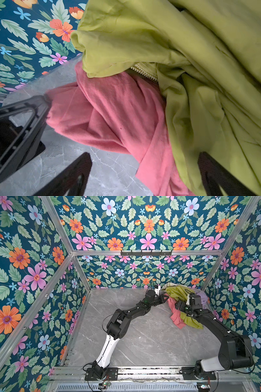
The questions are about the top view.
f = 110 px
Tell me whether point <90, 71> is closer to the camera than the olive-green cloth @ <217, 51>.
no
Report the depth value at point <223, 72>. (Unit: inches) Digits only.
3.7
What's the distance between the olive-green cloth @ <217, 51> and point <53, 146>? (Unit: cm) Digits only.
46.9
